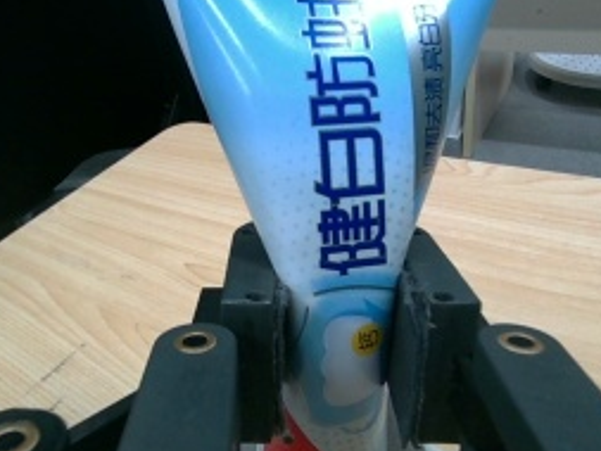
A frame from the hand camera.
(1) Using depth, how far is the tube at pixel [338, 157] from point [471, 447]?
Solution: 1.8 in.
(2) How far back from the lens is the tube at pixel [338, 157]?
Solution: 3.1 in.
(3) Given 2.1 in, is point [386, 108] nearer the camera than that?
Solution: No.
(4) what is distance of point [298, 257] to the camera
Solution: 3.2 in.
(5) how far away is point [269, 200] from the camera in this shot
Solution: 3.1 in.
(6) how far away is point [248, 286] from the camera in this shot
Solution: 3.2 in.
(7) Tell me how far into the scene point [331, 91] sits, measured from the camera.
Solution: 3.0 in.
